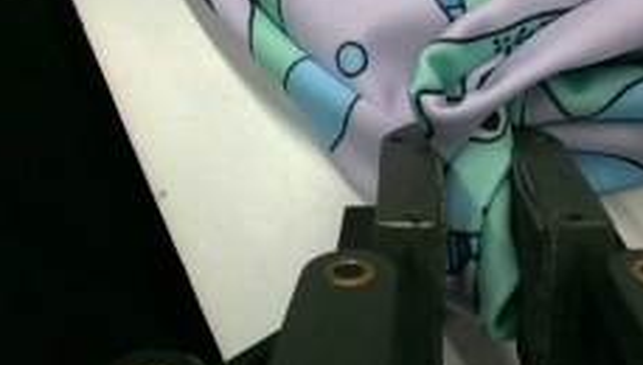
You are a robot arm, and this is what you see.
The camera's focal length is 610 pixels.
* **range to the spot at pixel (610,37):** 3.2 inches.
* **distance camera to the spot at pixel (113,7):** 6.0 inches.
* **Distance (the spot at pixel (113,7), the spot at pixel (610,37)):** 4.6 inches.
